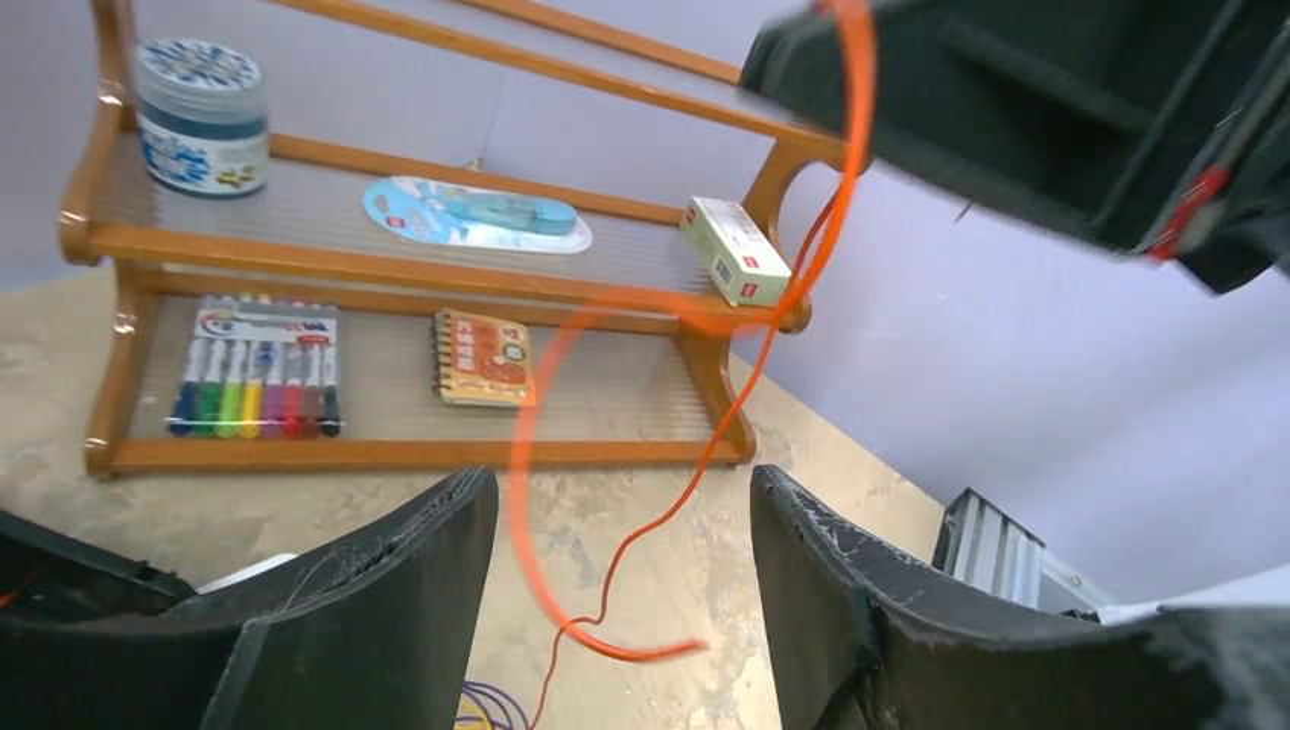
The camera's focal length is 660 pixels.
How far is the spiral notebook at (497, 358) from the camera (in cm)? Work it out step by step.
True size ≈ 8.4 cm
Edges: (435, 358), (531, 358)
Apparent size = 531 - 435 = 96 px
Depth = focal length × true size / apparent size = 660 × 8.4 / 96 = 57.8 cm
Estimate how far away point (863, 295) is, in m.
0.712
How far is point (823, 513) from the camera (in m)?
0.111
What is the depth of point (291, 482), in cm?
45.1
